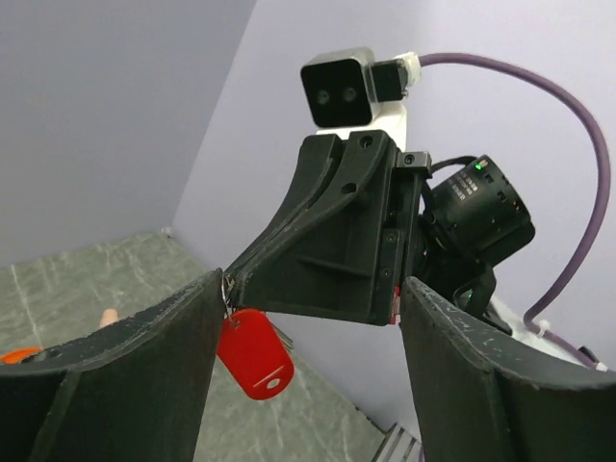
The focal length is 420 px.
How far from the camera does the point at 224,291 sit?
0.483 feet

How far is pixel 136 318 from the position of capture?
0.102 metres

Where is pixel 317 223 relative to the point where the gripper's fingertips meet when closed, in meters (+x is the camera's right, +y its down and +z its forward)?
(0.002, -0.022, 0.035)

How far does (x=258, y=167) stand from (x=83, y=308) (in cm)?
43.2

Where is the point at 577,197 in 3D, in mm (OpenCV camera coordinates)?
(428, -53, 632)

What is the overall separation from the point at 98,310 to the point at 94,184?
0.237 m

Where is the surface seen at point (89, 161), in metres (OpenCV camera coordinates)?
(-0.392, -0.125, 0.764)

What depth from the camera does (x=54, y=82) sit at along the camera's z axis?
63.3cm

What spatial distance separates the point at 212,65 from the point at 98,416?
87.1cm

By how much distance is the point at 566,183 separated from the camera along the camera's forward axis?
63.5cm

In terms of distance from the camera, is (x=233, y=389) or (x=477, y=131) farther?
(x=233, y=389)

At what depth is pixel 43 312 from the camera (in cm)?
72.3

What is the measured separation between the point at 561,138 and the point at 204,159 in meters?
0.729

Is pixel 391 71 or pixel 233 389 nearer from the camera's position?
pixel 391 71

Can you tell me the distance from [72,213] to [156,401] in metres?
0.831

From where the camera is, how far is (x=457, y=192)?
0.280 m

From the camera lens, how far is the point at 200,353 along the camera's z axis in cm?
12.1

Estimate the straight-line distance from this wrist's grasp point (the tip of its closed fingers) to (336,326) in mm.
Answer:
761

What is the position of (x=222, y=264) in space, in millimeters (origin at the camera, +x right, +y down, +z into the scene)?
(-205, 81, 1022)

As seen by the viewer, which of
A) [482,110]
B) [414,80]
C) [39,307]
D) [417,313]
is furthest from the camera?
[39,307]

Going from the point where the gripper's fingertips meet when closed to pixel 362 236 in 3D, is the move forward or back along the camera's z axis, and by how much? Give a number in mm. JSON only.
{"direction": "forward", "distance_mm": 64}

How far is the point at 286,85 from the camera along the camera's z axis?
2.748 feet

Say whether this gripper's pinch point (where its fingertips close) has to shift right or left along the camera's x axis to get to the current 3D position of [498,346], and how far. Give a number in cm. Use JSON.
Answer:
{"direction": "right", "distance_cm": 3.7}

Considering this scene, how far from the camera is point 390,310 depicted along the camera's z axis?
8.03 inches

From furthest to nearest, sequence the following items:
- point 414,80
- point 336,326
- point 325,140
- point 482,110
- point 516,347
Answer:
point 336,326
point 482,110
point 414,80
point 325,140
point 516,347

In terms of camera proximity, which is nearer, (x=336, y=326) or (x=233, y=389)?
(x=233, y=389)

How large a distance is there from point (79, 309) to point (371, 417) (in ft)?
2.033
